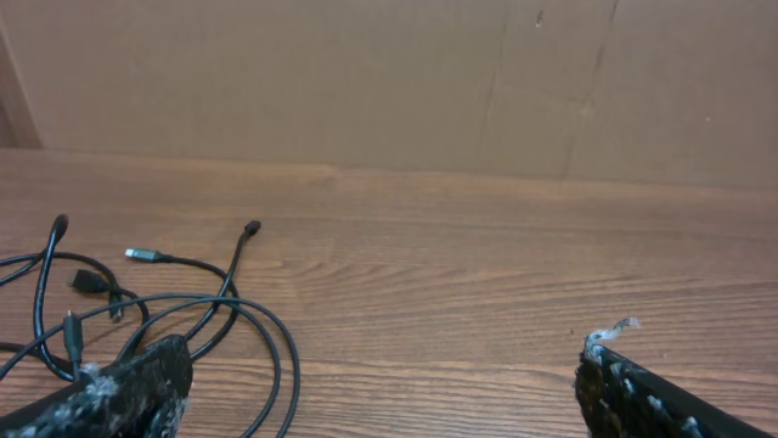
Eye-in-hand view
How far in front of the end effector tip, along its axis, is the smaller dark connector at (x=71, y=324), in mm? Return JSON.
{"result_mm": 127}
In which direction and by how much should the end effector translate sideways to align with the smaller dark connector at (x=71, y=324), in mm? Return JSON. Positive means left.
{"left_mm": 207}
